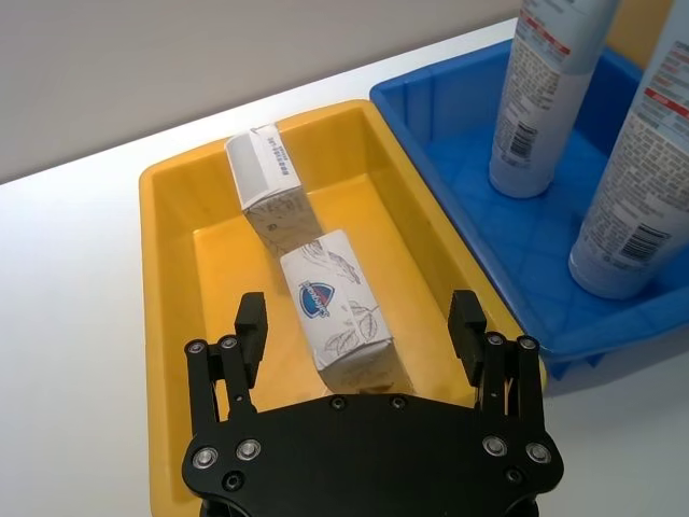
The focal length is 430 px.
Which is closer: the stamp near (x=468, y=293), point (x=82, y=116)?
Not in the image
